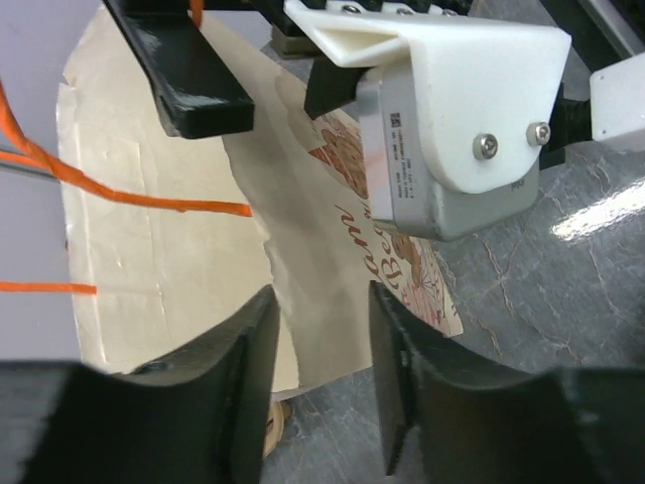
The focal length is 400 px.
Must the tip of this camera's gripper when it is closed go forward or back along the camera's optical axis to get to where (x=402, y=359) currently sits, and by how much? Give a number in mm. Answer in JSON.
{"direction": "back", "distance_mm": 66}

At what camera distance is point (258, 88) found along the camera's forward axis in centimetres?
22.0

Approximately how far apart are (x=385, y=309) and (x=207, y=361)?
5.5 cm

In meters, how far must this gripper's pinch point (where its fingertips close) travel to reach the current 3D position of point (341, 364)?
0.042

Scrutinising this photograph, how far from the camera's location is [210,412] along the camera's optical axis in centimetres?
6.1

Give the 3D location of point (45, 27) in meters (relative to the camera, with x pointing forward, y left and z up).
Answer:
(0.465, 0.336, 0.256)

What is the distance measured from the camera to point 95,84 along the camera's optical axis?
22.6 cm

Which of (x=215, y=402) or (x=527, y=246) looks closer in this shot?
(x=215, y=402)

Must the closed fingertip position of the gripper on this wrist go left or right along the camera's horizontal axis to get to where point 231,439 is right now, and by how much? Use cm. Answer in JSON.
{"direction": "left", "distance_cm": 1.7}

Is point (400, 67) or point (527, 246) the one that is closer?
point (400, 67)

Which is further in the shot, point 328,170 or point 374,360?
point 328,170

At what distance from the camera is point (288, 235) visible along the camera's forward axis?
0.173m

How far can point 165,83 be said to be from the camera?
0.106 m

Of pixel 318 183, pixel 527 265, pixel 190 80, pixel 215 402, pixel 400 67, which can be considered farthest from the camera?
pixel 527 265

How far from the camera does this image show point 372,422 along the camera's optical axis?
393 millimetres

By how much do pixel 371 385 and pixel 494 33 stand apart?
1.212 ft

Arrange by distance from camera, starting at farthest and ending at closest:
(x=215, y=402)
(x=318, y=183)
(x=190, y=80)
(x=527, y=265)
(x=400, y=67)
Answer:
(x=527, y=265), (x=318, y=183), (x=190, y=80), (x=400, y=67), (x=215, y=402)

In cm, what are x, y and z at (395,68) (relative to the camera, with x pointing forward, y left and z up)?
(8.7, -1.5, 3.9)

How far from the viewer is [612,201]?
308 mm

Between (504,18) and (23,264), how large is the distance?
70.0 centimetres

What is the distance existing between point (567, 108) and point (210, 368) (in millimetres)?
103

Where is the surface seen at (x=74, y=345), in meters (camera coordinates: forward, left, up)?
(0.590, 0.384, -0.154)

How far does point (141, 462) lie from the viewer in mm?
47

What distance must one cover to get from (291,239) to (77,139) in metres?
0.161

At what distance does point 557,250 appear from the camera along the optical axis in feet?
1.063

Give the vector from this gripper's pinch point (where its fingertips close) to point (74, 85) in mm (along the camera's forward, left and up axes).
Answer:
(79, 147, 111)
